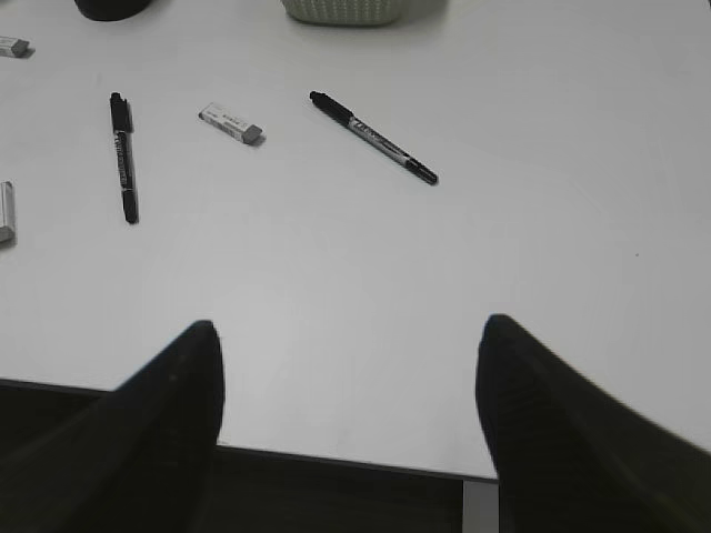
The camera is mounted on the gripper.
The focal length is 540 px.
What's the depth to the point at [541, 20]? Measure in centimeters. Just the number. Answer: 52.6
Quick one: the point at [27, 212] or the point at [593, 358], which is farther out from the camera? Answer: point at [27, 212]
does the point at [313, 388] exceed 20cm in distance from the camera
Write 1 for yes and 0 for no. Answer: 1
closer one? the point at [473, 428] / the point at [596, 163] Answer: point at [473, 428]
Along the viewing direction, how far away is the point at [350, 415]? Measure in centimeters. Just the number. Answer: 33.6
